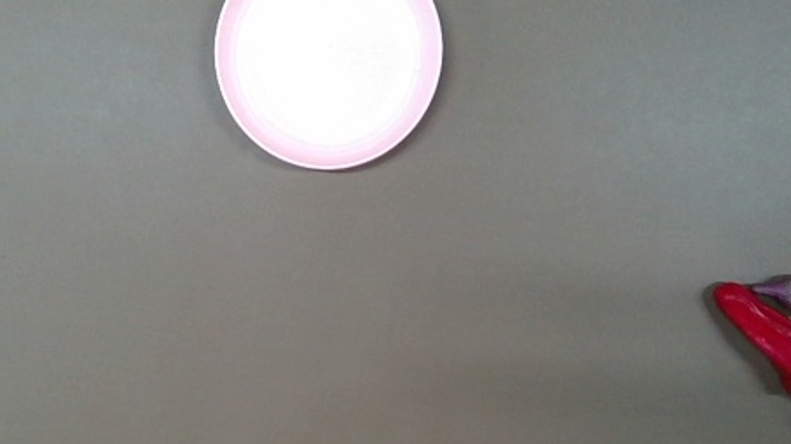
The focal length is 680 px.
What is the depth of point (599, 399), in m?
0.656
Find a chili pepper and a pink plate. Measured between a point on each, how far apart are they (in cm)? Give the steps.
Chili pepper: at (774, 334), depth ≈ 60.5 cm
Pink plate: at (329, 46), depth ≈ 60.7 cm
Offset across the image ≈ 47.8 cm
Depth offset = 60.7 − 60.5 = 0.2 cm
Straight-line distance = √(offset across the image² + depth offset²) = √(47.8² + 0.2²) = 47.8 cm
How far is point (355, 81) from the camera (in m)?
0.611
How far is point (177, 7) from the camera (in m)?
0.613
